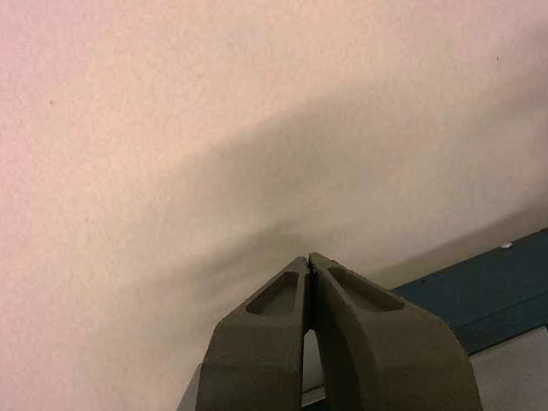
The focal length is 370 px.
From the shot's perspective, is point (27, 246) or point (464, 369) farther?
point (27, 246)

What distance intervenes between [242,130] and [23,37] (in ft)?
0.421

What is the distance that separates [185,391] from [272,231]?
9.6 cm

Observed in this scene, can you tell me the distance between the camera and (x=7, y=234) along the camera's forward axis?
0.648 ft

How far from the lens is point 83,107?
20.0cm

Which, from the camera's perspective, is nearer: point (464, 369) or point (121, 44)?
point (464, 369)

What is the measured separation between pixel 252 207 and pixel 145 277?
0.067m

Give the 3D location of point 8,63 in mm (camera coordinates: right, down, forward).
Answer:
(-142, -76, 201)

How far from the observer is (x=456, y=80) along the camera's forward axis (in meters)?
0.203

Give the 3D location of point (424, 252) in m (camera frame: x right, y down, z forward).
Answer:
(0.082, 0.025, 0.199)

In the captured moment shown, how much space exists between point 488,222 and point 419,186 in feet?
0.143

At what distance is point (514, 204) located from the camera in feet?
0.659

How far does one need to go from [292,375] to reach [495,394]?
0.297ft

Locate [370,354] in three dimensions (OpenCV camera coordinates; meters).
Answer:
(0.019, 0.029, 0.072)

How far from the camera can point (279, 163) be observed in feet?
0.657

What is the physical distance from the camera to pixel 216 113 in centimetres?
20.1

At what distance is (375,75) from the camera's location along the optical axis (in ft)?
0.665

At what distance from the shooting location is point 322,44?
203 millimetres

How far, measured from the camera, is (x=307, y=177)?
20.0 centimetres

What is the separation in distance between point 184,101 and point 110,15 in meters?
0.062
